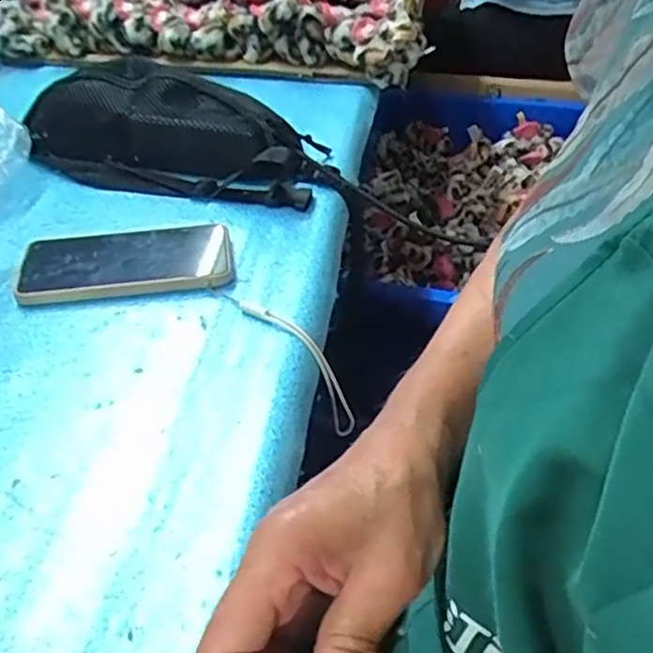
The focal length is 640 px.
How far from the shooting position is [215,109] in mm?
604

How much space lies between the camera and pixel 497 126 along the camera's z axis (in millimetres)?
1204

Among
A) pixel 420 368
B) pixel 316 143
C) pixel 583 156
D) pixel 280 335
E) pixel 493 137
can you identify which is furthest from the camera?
pixel 493 137

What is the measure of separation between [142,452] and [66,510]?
0.052m

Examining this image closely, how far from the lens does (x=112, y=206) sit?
0.587m

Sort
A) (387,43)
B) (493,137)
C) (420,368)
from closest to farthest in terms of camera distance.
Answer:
(420,368) → (387,43) → (493,137)

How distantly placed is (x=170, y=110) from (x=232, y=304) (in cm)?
22.8

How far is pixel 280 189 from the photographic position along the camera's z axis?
60.4cm

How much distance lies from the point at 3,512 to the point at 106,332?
5.77 inches

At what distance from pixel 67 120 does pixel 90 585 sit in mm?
460

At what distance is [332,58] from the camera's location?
833 mm

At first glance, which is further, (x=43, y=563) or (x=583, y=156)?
(x=43, y=563)

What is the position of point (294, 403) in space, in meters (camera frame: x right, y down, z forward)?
(-0.021, 0.051, 0.426)

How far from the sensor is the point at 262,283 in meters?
0.510

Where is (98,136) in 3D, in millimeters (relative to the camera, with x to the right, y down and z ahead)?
(-214, -179, 608)

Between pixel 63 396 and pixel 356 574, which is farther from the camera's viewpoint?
pixel 63 396

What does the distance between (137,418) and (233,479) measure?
7.6 cm

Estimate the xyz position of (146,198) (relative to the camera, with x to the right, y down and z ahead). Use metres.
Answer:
(-0.167, -0.119, 0.600)

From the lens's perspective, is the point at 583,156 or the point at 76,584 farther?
the point at 76,584

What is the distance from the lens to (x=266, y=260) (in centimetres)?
53.7

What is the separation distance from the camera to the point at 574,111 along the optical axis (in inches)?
47.04

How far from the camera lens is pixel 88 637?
1.013 ft

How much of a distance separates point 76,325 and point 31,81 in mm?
438
